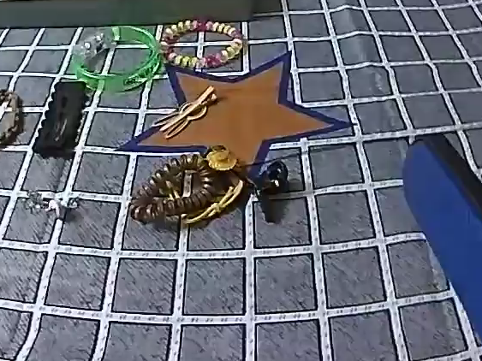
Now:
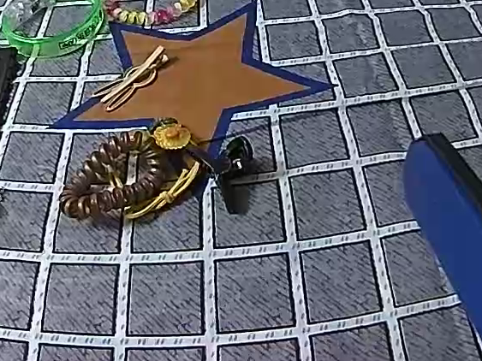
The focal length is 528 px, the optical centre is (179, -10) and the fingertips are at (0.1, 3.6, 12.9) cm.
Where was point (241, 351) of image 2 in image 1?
[274, 328]
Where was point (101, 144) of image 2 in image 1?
[163, 164]
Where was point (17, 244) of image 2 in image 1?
[91, 242]
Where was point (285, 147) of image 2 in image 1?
[312, 172]
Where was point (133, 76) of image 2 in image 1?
[187, 110]
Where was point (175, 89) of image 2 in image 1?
[222, 122]
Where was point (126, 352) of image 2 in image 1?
[181, 328]
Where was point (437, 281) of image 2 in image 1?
[431, 280]
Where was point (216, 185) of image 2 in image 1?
[257, 199]
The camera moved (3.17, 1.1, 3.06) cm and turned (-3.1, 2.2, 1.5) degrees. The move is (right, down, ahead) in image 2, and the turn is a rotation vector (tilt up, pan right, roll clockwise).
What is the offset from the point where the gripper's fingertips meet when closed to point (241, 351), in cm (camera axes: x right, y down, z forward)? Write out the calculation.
Same point in image 1: (274, 328)
Lens distortion: too large to triangulate
Depth ≈ 18.4 cm
Right of the camera ≈ 2.6 cm
Down from the camera ≈ 15.3 cm
Offset = (right, down, depth) − fingertips = (2.6, 15.3, 18.4) − (0.1, 3.6, 12.9) = (2.5, 11.7, 5.5) cm
Between the fingers? no
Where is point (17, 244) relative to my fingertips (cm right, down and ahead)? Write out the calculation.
Same point in image 1: (91, 242)
Lens distortion: too large to triangulate
Depth ≈ 23.7 cm
Right of the camera ≈ -8.2 cm
Down from the camera ≈ 12.9 cm
Offset = (right, down, depth) − fingertips = (-8.2, 12.9, 23.7) − (0.1, 3.6, 12.9) = (-8.3, 9.3, 10.8) cm
Between the fingers? no
